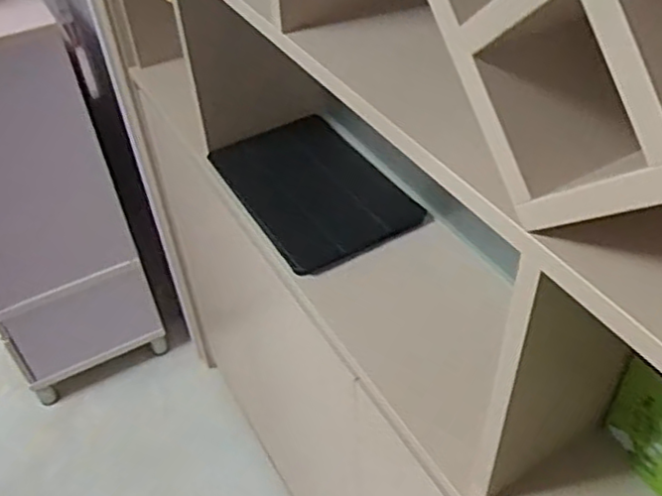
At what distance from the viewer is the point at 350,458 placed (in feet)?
4.834

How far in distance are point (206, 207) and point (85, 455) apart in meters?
0.753

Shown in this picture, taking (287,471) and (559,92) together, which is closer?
(559,92)

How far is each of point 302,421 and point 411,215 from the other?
98.6 cm

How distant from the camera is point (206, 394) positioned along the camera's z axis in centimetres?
184.3

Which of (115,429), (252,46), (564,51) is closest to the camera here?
(564,51)

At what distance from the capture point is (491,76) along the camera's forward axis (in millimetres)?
380

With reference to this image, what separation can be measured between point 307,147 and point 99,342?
41.38 inches

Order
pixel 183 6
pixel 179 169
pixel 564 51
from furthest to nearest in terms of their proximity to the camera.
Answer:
pixel 179 169 > pixel 183 6 > pixel 564 51

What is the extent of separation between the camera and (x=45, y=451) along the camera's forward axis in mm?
1840

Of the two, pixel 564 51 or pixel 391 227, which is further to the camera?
pixel 391 227

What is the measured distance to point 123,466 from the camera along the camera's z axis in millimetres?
1747

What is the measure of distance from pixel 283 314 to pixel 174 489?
51.2 centimetres

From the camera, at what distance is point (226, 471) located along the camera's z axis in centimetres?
171.6

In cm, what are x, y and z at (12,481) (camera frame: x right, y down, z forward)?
(-86.2, 63.2, 183.1)

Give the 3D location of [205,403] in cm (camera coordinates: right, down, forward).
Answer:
(-34.2, 42.5, 184.0)

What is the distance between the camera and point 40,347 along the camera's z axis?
1696 millimetres

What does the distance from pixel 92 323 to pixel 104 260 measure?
0.210 metres

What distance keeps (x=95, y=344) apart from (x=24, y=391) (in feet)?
0.917

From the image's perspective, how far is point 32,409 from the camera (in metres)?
1.831

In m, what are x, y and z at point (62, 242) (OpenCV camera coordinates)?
(-0.624, -0.013, 1.567)

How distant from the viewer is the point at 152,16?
1.181 meters

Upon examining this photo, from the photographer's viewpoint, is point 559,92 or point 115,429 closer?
point 559,92
